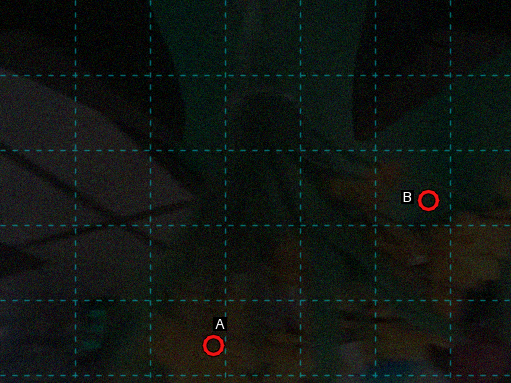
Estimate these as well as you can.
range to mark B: 24.6 inches
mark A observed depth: 6.6 inches
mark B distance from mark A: 21.6 inches
